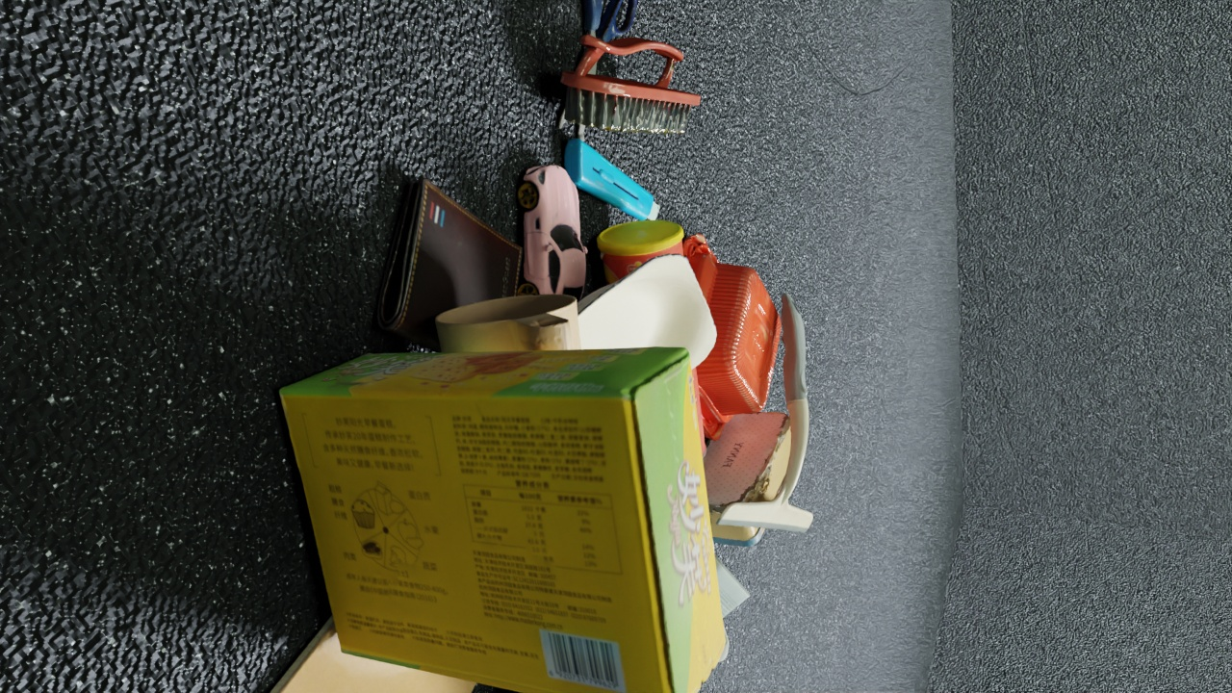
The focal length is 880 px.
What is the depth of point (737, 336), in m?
0.861
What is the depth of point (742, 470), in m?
0.926
